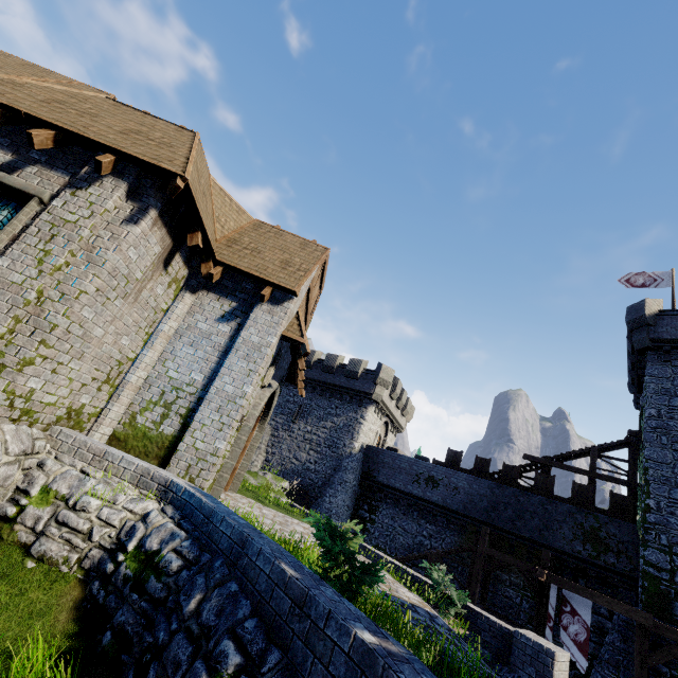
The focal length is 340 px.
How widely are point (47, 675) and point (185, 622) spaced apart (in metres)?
1.99

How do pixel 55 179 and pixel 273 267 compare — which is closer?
pixel 55 179

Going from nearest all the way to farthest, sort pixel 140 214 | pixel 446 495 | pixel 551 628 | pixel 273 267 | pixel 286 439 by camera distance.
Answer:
pixel 140 214 → pixel 273 267 → pixel 551 628 → pixel 446 495 → pixel 286 439

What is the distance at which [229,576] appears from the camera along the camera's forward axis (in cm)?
431

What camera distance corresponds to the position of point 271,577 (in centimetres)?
387

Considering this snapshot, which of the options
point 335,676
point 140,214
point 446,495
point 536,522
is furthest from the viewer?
point 446,495

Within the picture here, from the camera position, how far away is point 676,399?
61.5ft

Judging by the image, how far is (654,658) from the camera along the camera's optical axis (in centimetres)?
1307

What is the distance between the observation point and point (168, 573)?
15.1 feet

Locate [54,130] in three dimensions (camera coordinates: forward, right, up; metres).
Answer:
(6.97, -5.85, 4.28)

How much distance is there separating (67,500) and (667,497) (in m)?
24.5

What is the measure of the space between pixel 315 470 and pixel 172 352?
2193 centimetres

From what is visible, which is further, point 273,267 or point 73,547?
point 273,267

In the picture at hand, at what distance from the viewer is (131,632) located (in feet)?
14.1

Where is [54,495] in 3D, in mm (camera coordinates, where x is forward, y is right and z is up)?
(5812, -4877, -2679)

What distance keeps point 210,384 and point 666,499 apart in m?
22.5

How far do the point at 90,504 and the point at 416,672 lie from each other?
5712mm

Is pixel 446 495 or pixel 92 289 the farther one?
pixel 446 495

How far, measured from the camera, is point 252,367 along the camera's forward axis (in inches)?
356

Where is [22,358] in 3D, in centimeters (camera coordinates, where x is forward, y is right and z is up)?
(578, -539, -33)

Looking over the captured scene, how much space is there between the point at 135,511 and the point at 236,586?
2.87 meters

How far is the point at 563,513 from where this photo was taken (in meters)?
20.4

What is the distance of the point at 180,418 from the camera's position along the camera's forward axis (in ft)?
28.1
